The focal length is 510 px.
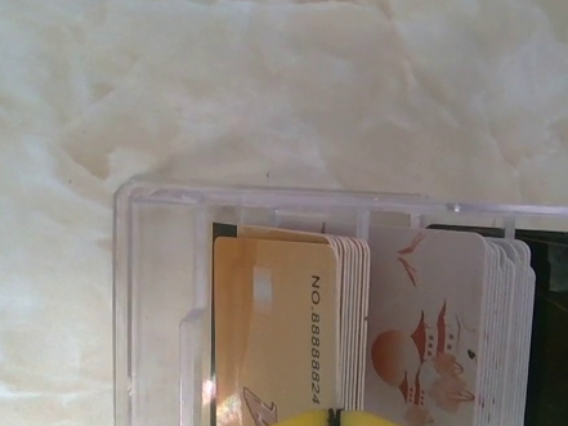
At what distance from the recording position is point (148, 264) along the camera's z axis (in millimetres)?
145

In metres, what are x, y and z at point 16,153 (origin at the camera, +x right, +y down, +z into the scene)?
(-0.068, -0.015, 0.136)

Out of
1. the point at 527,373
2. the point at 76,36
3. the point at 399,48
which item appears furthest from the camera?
the point at 399,48

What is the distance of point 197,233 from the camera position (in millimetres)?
148

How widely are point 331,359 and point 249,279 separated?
30 millimetres

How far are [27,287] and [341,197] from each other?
0.091m

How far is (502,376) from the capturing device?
99 millimetres

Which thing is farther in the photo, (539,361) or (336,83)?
(336,83)

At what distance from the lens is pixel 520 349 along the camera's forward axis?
10.0 centimetres

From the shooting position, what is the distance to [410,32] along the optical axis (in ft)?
0.531

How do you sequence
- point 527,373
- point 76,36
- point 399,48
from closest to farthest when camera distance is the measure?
point 527,373
point 76,36
point 399,48

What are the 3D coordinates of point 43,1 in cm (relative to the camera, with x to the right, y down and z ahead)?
(-6.0, -5.3, 13.7)

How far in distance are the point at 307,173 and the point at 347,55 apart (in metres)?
0.038

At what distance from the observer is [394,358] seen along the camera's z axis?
10.7cm

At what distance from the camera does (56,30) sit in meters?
0.138

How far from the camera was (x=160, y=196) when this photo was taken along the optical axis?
14.5 cm

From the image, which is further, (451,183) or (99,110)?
(451,183)

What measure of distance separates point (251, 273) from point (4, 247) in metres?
0.069

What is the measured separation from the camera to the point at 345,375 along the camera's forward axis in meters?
0.093

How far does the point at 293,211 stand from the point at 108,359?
67 mm

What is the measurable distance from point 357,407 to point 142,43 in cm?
10.9

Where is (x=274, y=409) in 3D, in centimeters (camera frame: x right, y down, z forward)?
(-0.2, 4.2, 10.5)
